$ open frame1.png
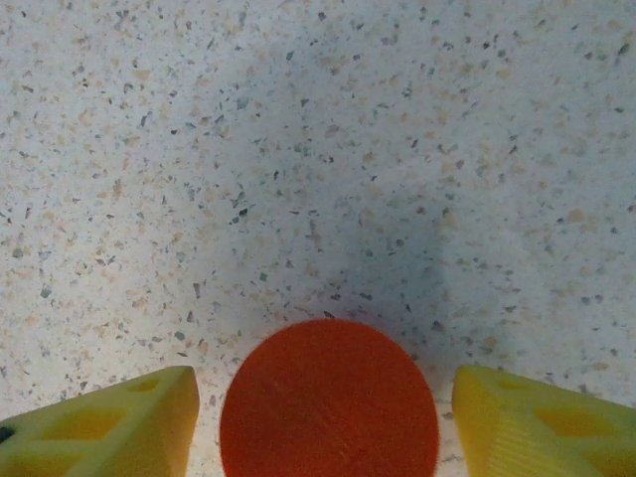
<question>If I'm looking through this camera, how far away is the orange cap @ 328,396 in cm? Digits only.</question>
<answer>8.7</answer>
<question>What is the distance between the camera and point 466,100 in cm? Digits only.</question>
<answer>10.7</answer>
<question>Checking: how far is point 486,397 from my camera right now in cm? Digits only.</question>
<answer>7.7</answer>
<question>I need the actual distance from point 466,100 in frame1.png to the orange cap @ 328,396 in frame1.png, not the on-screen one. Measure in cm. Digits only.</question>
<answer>8.6</answer>
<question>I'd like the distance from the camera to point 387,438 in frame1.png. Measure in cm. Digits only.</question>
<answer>8.5</answer>
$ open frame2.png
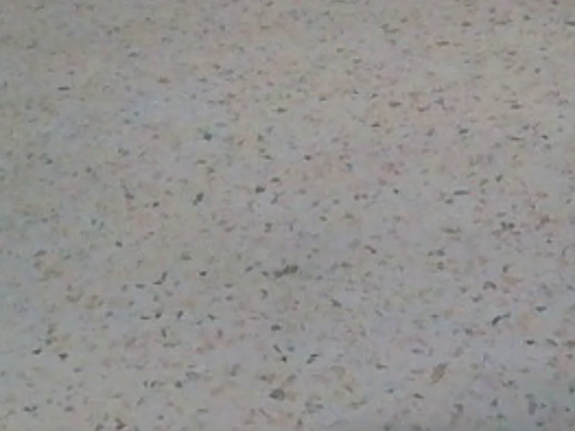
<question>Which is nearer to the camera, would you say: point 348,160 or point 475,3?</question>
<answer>point 348,160</answer>
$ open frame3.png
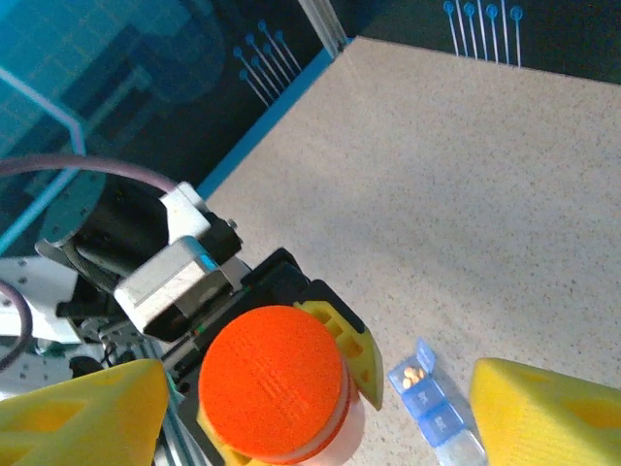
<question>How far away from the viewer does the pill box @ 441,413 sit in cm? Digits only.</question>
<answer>37.8</answer>
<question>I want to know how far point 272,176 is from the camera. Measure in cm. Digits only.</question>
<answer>72.0</answer>
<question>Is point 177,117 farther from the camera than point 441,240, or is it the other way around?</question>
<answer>point 177,117</answer>
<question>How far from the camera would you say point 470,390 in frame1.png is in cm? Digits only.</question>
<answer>8.5</answer>
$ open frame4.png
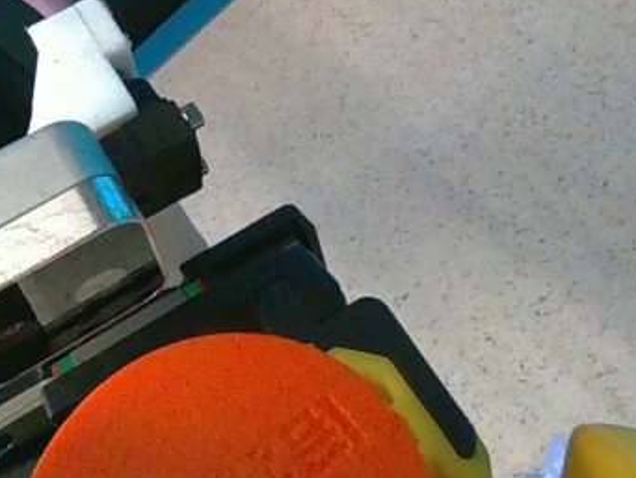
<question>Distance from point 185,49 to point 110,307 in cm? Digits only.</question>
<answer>63.4</answer>
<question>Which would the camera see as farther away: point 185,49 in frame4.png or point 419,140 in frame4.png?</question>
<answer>point 185,49 in frame4.png</answer>
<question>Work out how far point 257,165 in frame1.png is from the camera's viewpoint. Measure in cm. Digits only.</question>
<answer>11.8</answer>
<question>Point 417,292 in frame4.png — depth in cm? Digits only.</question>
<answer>48.4</answer>
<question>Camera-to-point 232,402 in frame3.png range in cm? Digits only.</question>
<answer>12.1</answer>
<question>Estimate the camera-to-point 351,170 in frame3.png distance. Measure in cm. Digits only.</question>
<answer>62.5</answer>
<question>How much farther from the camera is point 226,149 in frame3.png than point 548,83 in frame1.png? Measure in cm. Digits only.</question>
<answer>74.0</answer>
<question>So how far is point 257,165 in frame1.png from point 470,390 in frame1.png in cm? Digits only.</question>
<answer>8.3</answer>
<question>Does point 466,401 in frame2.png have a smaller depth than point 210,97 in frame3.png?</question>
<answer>Yes.</answer>
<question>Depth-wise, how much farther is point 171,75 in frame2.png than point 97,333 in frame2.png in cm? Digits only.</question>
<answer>8.8</answer>
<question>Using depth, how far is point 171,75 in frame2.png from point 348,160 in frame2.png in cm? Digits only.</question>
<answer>9.0</answer>
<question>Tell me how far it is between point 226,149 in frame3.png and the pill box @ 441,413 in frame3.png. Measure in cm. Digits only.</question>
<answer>67.7</answer>
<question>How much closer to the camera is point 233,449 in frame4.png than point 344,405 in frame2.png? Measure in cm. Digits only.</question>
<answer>14.1</answer>
